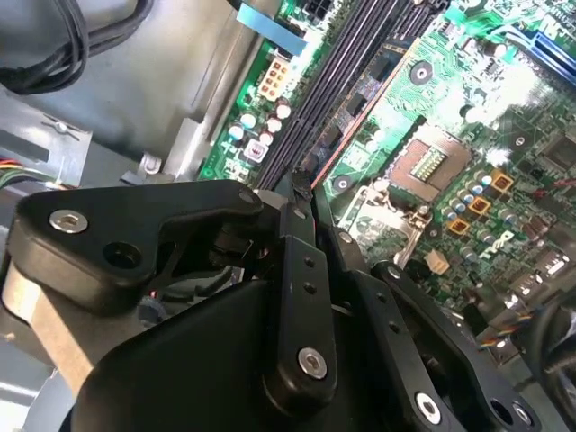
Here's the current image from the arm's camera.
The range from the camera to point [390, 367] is 2.8in.
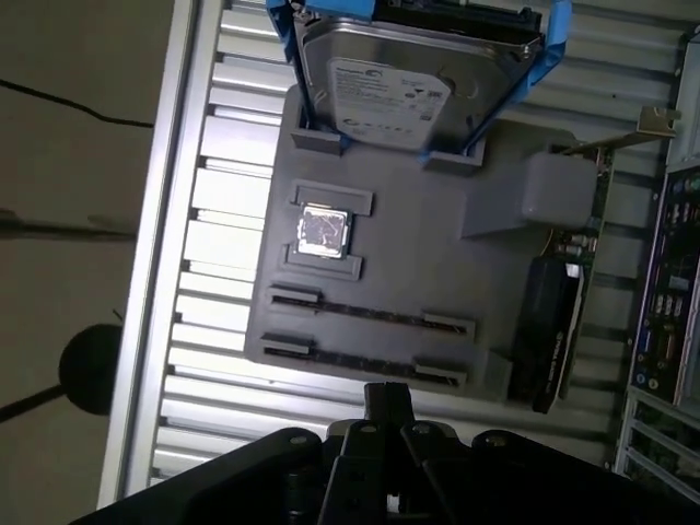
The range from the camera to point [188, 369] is 12.9in.
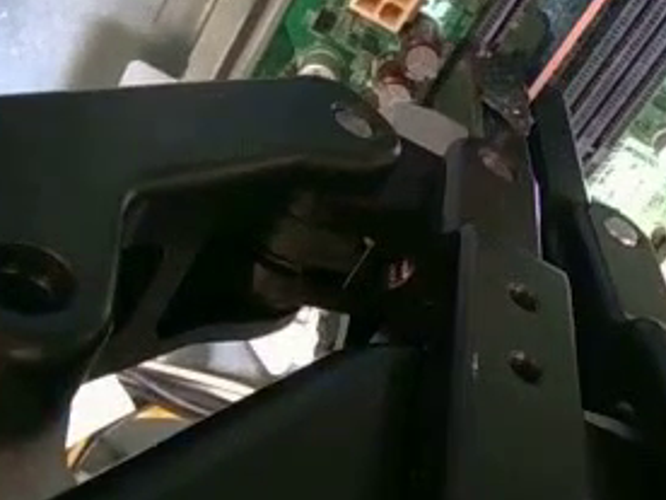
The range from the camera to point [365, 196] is 4.4in.
